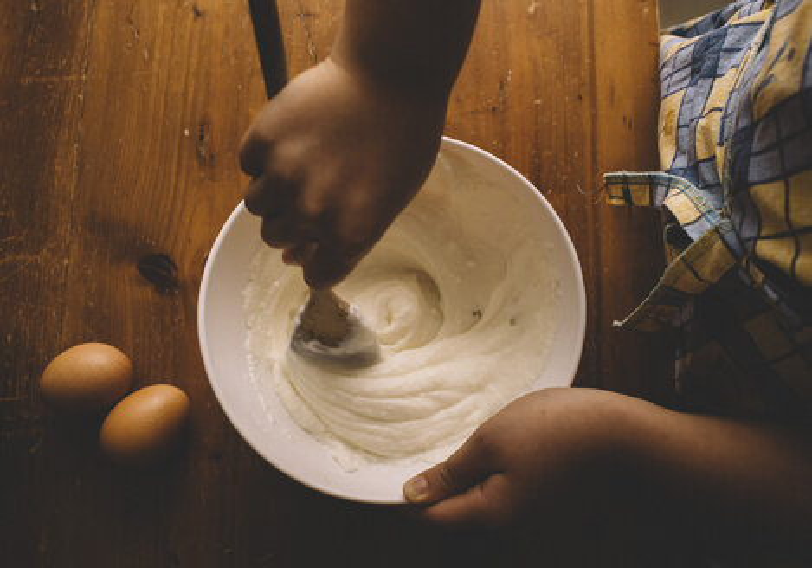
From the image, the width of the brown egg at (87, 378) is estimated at 43 millimetres.
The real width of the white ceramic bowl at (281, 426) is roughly 222 millimetres.
